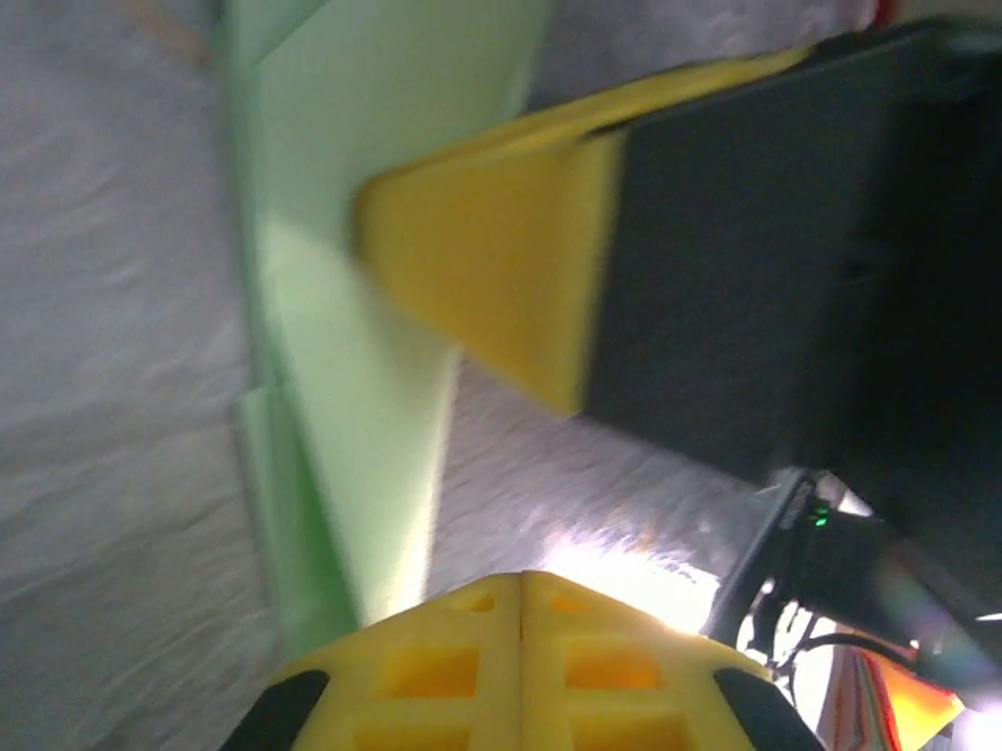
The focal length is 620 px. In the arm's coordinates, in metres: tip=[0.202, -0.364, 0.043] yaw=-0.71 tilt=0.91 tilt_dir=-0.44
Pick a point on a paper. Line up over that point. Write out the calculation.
Paper: pixel (360, 391)
Where the gripper would land: (383, 543)
Gap right in the image: about -0.003 m
Gap up in the image: about 0.029 m
Image right, in the arm's axes = (cos(yaw), sin(yaw)) = (cos(-0.71), sin(-0.71)) = (0.758, -0.652)
Image up, in the arm's axes = (-sin(yaw), cos(yaw)) = (0.652, 0.758)
Move = gap right * image right + gap up * image up = -0.003 * (0.758, -0.652) + 0.029 * (0.652, 0.758) = (0.017, 0.024) m
New position = tip + move = (0.202, -0.364) + (0.017, 0.024) = (0.219, -0.340) m
Distance to move = sqrt(0.017^2 + 0.024^2) = 0.029 m
Lined up already (within 0.02 m)? 0.029 >= 0.02, so no
